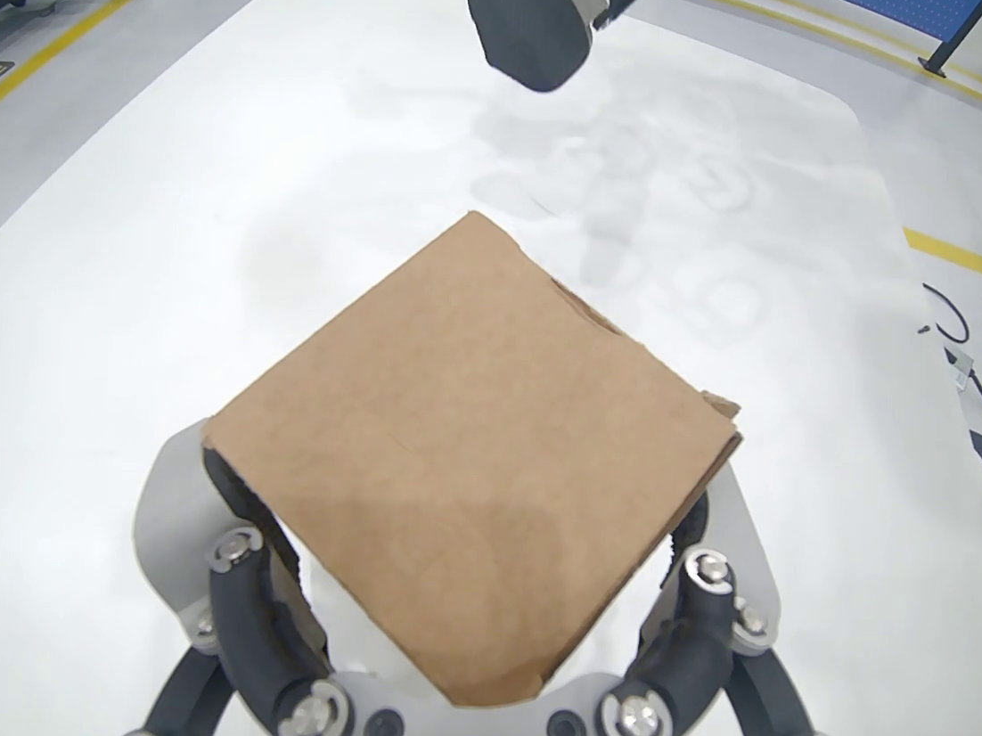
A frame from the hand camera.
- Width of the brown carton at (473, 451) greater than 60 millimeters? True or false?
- true
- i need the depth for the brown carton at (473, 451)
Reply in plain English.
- Depth: 84 millimeters.
